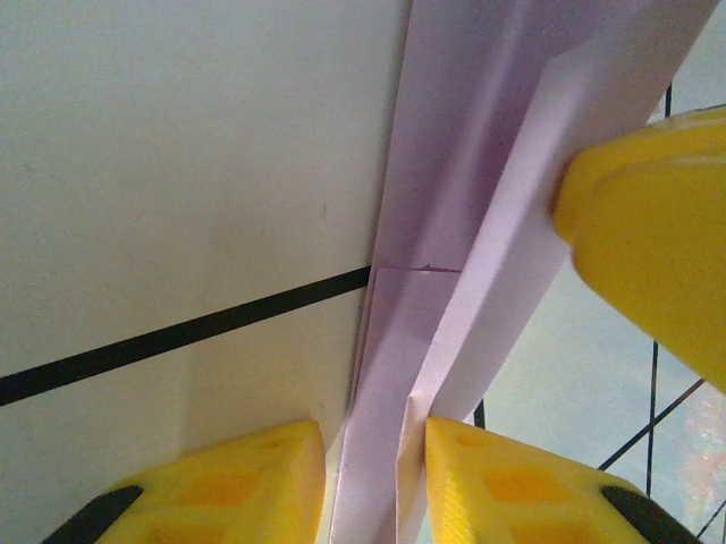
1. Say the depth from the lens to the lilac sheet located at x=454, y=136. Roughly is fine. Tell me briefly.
Somewhere near 10 cm.
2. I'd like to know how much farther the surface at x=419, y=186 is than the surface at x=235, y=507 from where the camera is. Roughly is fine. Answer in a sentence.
My estimate is 3 cm.
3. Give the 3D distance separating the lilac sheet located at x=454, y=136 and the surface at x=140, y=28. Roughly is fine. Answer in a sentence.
The distance is about 6 cm.
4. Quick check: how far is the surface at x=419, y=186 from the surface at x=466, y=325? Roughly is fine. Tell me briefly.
Roughly 3 cm in a straight line.
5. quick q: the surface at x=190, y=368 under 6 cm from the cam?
No.
